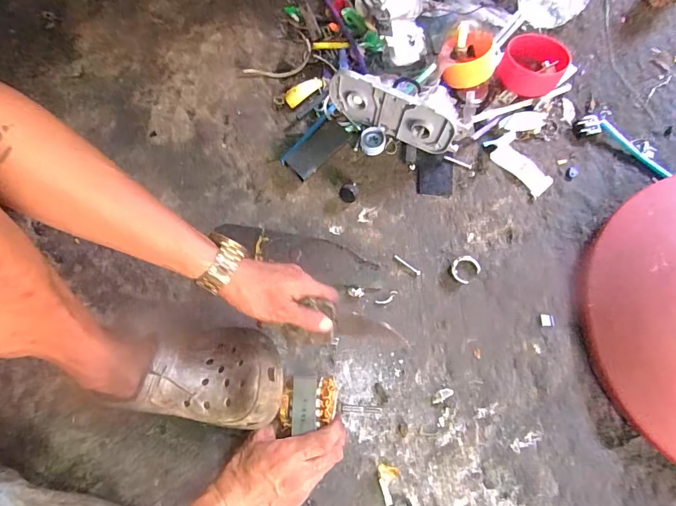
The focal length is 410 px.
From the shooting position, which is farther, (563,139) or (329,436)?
(563,139)

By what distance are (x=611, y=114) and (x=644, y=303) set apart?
286 mm

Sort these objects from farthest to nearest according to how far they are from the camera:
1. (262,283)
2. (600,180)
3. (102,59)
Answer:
(102,59) > (600,180) > (262,283)

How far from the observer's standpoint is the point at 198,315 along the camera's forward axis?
22.02 inches

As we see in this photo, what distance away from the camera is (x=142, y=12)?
0.70m

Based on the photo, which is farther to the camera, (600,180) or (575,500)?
(600,180)

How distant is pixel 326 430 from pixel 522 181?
0.42 metres

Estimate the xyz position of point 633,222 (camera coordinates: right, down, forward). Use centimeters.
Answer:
(37.2, -3.9, 51.2)

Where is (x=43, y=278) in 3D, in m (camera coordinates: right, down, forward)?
(-0.210, 0.018, 0.290)

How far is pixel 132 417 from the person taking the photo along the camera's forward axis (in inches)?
20.70

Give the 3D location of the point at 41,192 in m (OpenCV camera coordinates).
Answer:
(-0.240, -0.049, 0.330)

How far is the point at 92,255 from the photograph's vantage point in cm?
58.7

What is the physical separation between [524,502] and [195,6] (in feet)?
2.87

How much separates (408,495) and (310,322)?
0.805 feet

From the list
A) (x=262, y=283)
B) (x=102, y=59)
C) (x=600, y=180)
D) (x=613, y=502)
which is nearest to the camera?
(x=262, y=283)

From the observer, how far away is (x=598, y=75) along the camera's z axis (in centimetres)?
60.4

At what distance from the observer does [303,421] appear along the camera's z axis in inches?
17.44

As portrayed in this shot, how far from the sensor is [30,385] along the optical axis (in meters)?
0.54

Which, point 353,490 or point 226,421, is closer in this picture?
point 226,421

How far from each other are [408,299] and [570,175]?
0.29m

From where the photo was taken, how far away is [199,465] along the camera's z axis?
50.3 cm

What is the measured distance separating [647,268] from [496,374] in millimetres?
216

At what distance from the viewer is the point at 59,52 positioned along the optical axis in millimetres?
667
